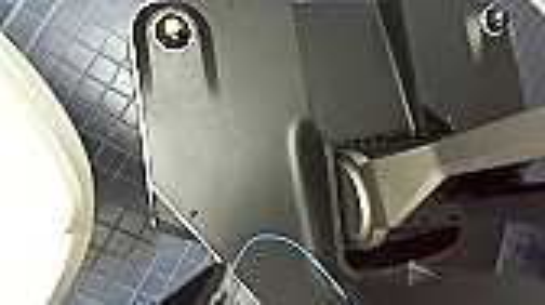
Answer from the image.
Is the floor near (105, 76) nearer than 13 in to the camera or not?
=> no
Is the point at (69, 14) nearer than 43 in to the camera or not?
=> yes
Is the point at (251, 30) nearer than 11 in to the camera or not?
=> no
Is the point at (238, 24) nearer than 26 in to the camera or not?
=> yes
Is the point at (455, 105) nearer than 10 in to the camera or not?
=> no
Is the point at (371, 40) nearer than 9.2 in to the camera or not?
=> no
